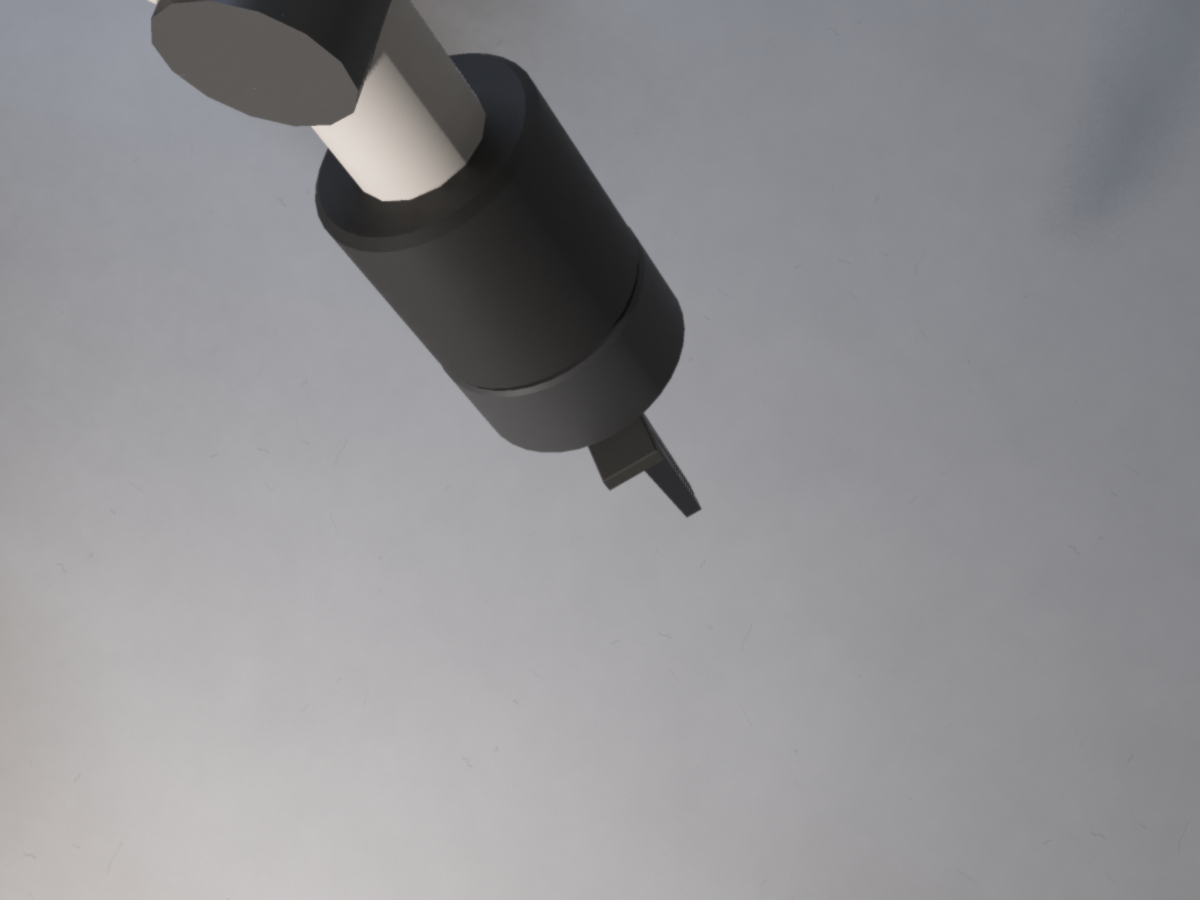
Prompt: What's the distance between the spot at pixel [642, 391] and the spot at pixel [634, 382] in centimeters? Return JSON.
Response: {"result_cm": 0.6}

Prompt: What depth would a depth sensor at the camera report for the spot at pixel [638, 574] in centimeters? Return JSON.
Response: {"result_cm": 87.0}

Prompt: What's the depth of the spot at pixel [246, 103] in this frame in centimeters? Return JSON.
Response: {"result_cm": 50.2}

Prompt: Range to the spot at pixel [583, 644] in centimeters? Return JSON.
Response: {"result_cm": 85.8}

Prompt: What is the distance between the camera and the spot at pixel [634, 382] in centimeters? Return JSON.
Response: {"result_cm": 59.2}

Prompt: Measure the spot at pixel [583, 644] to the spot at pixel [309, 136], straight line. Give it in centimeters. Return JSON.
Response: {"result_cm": 29.9}

